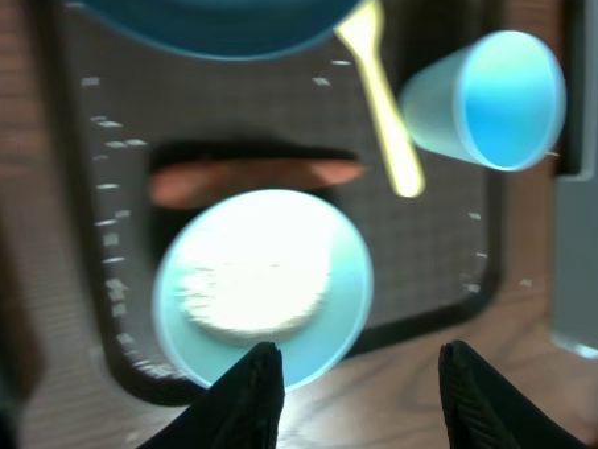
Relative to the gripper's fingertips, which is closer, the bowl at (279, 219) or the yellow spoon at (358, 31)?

bowl

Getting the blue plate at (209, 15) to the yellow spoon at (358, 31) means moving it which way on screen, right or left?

right

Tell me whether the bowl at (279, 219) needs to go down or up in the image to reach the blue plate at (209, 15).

up

